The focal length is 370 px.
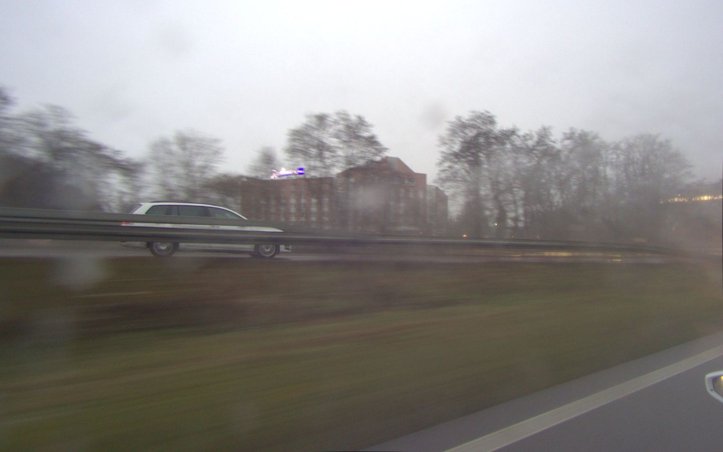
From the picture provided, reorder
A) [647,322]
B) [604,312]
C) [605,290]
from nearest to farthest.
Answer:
[647,322] < [604,312] < [605,290]

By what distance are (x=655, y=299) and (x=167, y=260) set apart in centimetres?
1068

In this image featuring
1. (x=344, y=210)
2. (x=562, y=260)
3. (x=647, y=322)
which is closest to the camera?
(x=647, y=322)

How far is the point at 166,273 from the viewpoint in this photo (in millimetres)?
6877

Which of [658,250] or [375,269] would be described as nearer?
[375,269]

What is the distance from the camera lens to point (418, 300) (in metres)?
8.08

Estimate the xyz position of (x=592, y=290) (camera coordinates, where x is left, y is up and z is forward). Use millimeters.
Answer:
(-6015, -1575, 9786)

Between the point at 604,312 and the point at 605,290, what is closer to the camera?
the point at 604,312

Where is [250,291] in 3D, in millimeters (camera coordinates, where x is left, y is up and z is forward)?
(2134, -1132, 6944)

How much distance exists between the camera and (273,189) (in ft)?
125

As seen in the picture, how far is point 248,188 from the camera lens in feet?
118

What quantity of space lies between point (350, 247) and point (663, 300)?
732cm

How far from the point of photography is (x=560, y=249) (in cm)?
1306

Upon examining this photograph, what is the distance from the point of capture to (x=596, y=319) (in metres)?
6.37

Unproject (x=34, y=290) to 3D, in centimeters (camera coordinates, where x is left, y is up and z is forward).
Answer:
(508, -92, 572)

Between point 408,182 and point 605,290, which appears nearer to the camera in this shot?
point 605,290

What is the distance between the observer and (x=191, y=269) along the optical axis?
7.16 m

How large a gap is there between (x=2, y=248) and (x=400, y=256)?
7.90 m

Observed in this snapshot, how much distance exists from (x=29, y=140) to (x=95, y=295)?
120ft

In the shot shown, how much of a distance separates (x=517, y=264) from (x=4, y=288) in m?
11.6

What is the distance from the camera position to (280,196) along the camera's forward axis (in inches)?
1476

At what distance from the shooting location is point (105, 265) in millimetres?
6685

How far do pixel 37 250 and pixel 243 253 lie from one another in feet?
11.5
